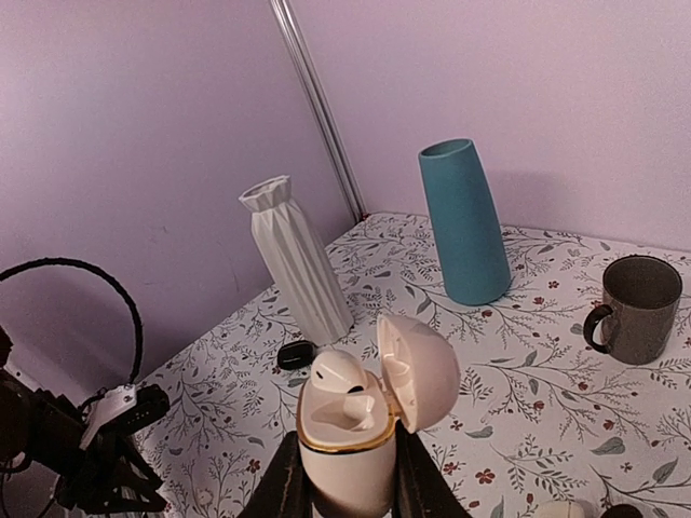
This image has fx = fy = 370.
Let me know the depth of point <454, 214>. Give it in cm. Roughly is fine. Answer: 43 cm
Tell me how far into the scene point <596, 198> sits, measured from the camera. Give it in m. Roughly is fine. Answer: 0.48 m
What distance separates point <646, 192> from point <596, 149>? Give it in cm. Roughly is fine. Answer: 10 cm
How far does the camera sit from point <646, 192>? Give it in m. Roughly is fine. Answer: 0.40 m
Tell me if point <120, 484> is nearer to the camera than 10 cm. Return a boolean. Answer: False
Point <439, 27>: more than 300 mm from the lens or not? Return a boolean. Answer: True
